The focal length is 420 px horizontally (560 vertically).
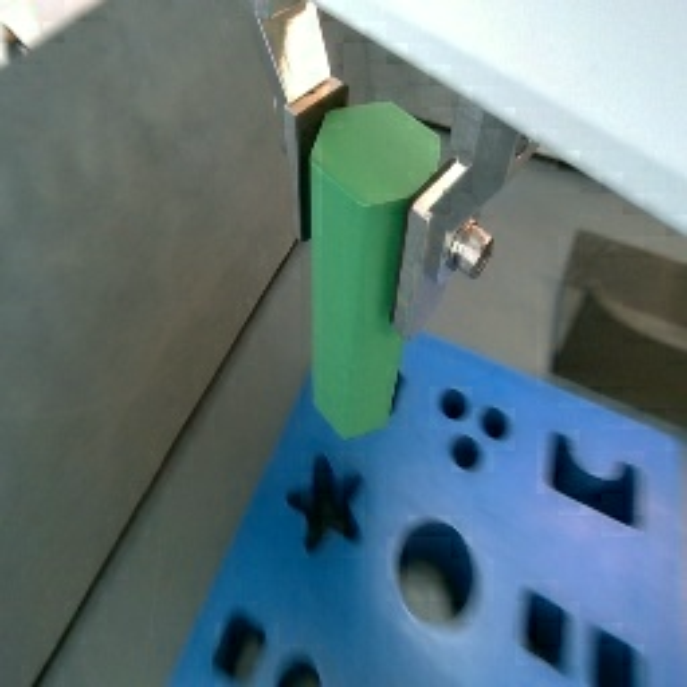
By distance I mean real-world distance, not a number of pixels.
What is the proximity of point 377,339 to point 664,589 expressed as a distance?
0.633 ft

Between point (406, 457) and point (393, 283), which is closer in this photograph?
point (393, 283)

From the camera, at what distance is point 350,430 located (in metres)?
0.185

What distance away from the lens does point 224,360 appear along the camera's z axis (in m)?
0.354

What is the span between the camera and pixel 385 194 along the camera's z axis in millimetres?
116

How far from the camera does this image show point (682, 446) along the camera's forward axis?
0.309 meters

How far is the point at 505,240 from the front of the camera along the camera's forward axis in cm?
42.2

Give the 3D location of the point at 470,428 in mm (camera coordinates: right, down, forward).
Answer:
(85, 38, 263)

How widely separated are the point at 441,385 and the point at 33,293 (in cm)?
25.9

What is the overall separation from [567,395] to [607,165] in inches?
9.42

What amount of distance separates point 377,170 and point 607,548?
0.209 meters

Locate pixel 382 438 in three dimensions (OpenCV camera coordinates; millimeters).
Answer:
(29, 43, 261)

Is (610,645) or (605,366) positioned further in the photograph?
(605,366)

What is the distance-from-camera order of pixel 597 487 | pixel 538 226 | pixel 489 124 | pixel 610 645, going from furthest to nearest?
pixel 538 226, pixel 597 487, pixel 610 645, pixel 489 124

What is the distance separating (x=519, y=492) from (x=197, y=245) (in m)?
0.270

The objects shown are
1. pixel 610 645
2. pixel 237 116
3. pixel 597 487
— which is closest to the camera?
pixel 610 645

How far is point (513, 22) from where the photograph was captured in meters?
0.070

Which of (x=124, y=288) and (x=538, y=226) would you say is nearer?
(x=124, y=288)

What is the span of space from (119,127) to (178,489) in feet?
0.666

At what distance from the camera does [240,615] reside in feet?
0.716

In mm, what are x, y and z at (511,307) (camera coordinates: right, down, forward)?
(159, -27, 378)

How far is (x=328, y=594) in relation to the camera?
0.218 meters

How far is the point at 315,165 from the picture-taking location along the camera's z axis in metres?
0.123
